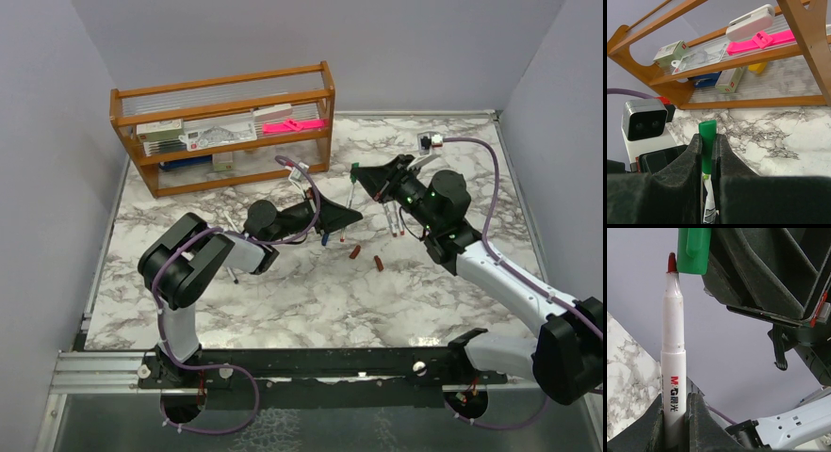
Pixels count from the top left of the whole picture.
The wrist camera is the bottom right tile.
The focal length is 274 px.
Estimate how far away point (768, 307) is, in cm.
14.0
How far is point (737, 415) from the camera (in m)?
0.834
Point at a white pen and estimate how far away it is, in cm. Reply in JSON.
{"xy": [673, 355], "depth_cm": 10.1}
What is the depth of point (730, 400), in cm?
80.4
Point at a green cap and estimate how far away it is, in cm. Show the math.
Position in the image: (693, 239)
Edge pixels: (678, 241), (709, 243)
Apparent size = sqrt((709 - 678)^2 + (243 - 241)^2) = 31 px
True size: about 1.0 cm
Depth = focal length * true size / apparent size = 274 * 1.0 / 31 = 8.8 cm
